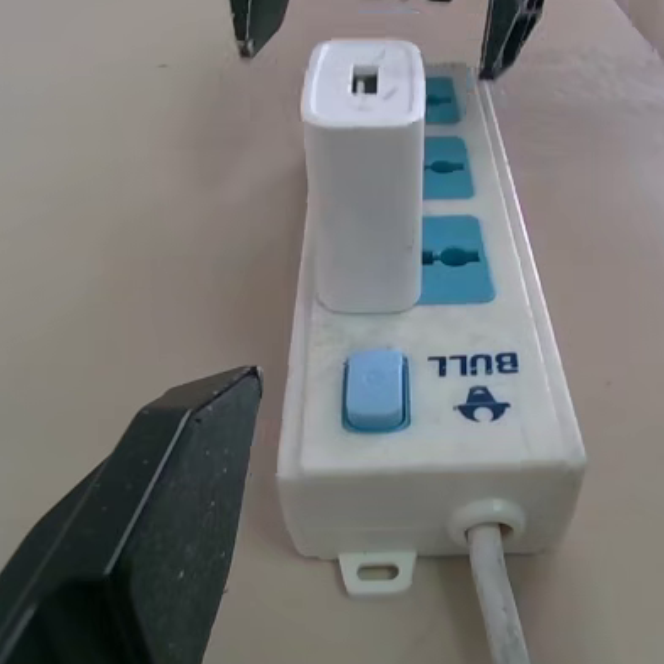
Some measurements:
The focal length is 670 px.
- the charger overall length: 5.7 cm.
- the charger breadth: 2.2 cm.
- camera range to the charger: 12.3 cm.
